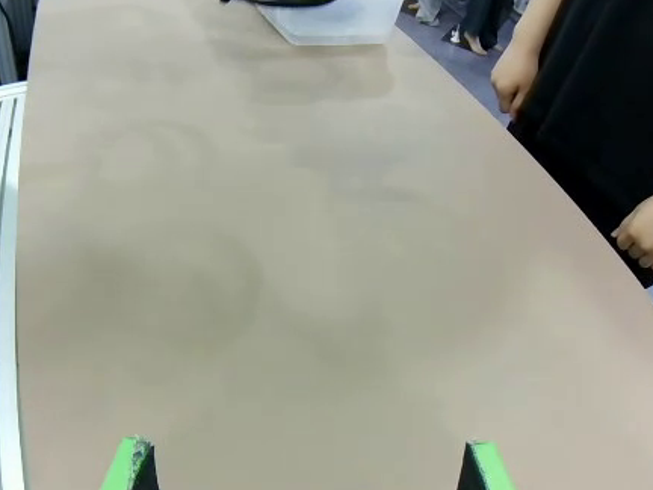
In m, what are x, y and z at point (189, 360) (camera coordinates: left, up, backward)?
(0.100, -0.084, -0.388)

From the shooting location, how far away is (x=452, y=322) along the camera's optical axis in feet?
1.486

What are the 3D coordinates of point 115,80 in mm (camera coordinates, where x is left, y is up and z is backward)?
(270, 220, -658)

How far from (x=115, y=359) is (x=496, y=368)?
0.300m

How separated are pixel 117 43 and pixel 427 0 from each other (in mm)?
3004

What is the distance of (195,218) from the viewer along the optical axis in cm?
49.4

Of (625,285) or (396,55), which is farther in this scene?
(396,55)

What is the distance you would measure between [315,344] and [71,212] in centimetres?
26.4

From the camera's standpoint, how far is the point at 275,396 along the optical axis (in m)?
0.379

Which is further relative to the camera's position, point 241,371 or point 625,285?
point 625,285

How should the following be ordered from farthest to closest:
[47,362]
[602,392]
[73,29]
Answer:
[73,29] → [602,392] → [47,362]

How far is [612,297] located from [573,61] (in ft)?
1.386

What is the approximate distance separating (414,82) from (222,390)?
547 mm

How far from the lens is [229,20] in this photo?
832 millimetres

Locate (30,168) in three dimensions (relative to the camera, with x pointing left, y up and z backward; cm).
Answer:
(30.9, 8.7, -51.6)

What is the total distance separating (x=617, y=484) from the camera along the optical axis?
1.185 feet

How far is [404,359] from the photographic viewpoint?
1.374ft

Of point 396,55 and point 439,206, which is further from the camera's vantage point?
point 396,55

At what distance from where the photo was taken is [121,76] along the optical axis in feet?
2.191

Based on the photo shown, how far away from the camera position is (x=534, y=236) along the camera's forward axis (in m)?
0.553

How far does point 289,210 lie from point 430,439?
0.251m

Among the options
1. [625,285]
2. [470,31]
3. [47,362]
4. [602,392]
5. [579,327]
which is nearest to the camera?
[47,362]

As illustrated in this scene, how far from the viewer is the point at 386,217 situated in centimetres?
53.5
